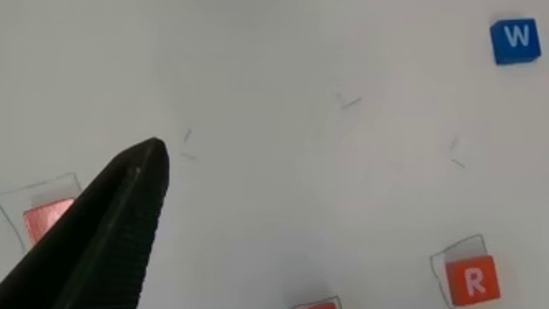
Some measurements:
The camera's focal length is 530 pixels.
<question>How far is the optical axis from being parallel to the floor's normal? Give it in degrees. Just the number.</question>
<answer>11</answer>
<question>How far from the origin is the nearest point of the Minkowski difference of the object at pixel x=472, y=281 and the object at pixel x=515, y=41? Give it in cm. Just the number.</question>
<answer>13.9</answer>
